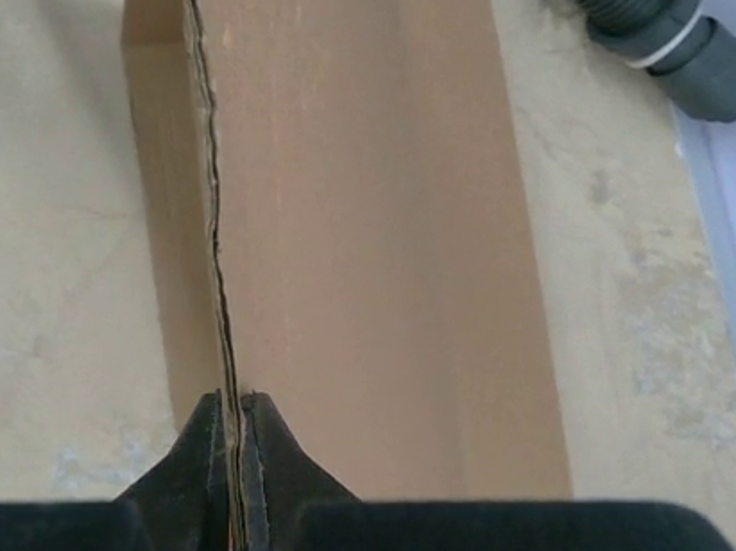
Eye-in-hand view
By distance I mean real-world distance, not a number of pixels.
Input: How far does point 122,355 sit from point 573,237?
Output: The vector from point 573,237 to point 122,355 has a length of 30.6 cm.
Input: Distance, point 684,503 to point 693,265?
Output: The actual distance between point 684,503 and point 693,265 is close to 16.9 cm.
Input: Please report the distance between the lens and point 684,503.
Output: The camera's distance to point 684,503 comes out to 59.5 cm.
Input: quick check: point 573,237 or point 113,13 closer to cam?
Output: Comparing point 573,237 and point 113,13, the smaller distance from the camera belongs to point 113,13.
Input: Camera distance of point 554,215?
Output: The z-distance from the camera to point 554,215 is 53.9 cm.
